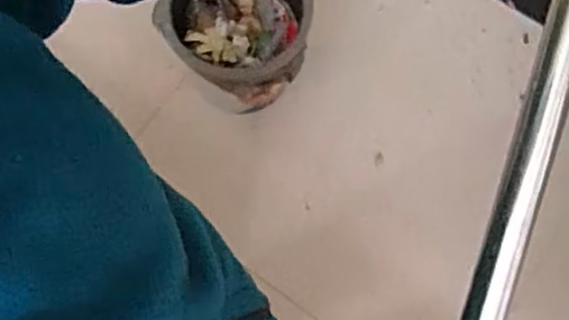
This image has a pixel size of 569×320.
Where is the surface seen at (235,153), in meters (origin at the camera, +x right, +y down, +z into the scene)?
(-0.103, -0.014, 1.437)

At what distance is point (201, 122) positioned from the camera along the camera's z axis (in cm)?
143.8

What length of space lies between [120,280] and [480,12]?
4.686 ft

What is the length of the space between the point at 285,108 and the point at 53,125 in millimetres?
1211

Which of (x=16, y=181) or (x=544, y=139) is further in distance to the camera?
(x=544, y=139)

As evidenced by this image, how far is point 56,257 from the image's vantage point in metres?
0.21

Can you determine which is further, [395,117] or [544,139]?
[395,117]

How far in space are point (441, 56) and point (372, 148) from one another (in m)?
0.26

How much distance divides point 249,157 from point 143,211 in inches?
46.37

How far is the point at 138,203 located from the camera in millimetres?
259

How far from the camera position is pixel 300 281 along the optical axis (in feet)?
4.49

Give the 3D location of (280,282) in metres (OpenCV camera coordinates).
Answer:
(-0.009, 0.243, 1.374)

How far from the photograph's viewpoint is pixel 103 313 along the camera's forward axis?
21.2 cm

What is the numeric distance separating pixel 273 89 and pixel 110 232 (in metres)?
1.12

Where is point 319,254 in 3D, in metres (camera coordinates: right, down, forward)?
(0.068, 0.187, 1.377)

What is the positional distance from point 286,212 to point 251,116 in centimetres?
21.3

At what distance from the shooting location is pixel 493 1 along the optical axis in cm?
152.8

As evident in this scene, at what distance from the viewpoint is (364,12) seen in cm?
150.5

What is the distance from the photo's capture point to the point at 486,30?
1498 millimetres

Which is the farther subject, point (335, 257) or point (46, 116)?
point (335, 257)

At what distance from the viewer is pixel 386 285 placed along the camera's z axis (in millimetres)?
1325

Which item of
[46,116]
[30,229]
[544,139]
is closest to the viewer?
[30,229]

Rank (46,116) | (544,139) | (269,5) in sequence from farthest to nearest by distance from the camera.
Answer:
(269,5), (544,139), (46,116)
